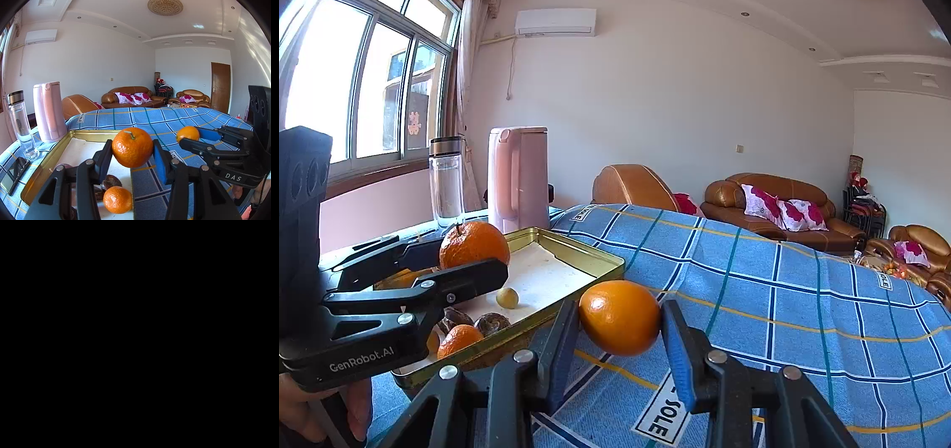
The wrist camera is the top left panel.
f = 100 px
Question: Roughly how far is the small mandarin at (117, 199) from the gold tin tray at (51, 152) in the actual scene?
Answer: 195 millimeters.

Question: Ignore everything else; how wide is the stemmed mandarin at (132, 146)?
Answer: 41 millimeters.

Question: From the camera's point of view, is the gold tin tray at (51, 152) or the blue checked cloth at (169, 122) farther away?
Answer: The blue checked cloth.

Question: Which one is deeper in the image, the small mandarin at (117, 199) or the pink kettle at (48, 112)?
Answer: The pink kettle.

